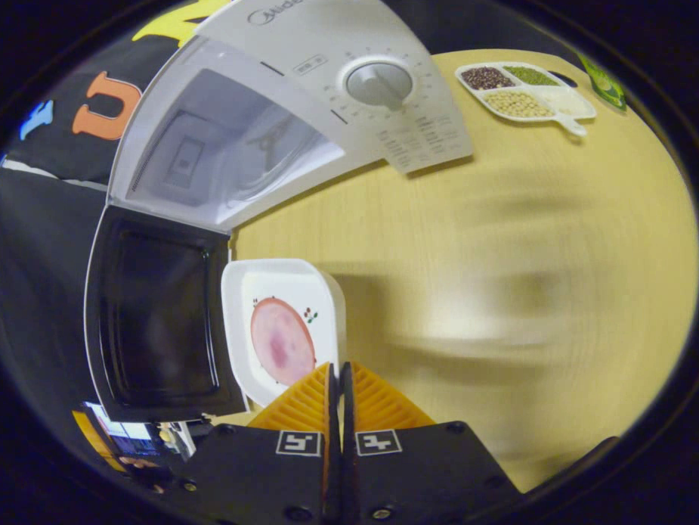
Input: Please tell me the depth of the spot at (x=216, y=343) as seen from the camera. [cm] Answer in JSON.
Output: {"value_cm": 31.4}
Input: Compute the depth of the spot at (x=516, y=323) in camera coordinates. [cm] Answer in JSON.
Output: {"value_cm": 15.4}
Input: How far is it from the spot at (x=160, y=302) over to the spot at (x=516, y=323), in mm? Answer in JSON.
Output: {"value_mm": 429}
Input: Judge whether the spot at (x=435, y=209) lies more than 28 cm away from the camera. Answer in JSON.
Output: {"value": false}
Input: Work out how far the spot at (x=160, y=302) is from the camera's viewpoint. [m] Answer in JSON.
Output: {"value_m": 0.272}
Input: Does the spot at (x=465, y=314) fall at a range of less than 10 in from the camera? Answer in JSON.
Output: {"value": true}
